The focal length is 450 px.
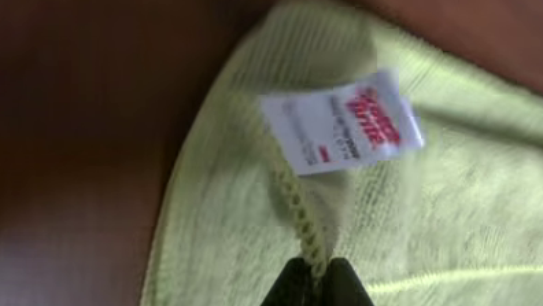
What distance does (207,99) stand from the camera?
126 mm

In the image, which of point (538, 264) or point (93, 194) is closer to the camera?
point (93, 194)

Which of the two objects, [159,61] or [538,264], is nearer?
[159,61]

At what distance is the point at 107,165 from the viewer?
0.12 metres

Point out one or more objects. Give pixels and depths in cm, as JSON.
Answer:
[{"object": "white tag", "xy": [344, 128], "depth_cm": 13.2}]

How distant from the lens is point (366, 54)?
149mm

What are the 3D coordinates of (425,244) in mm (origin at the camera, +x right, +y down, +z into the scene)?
(63, 37, 177)

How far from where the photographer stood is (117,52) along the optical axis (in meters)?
0.11

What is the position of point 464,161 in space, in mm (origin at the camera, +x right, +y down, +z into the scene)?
(80, 3, 177)

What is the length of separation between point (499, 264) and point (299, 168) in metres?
0.13

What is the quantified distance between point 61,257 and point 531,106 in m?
0.20

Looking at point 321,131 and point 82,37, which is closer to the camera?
point 82,37

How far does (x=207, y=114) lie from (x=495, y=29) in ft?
0.45

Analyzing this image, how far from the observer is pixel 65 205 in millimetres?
116

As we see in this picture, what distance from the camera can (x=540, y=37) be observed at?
0.20 metres

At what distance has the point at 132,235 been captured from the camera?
0.13 m

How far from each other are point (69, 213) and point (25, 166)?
0.01 meters

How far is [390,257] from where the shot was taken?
16.8 centimetres
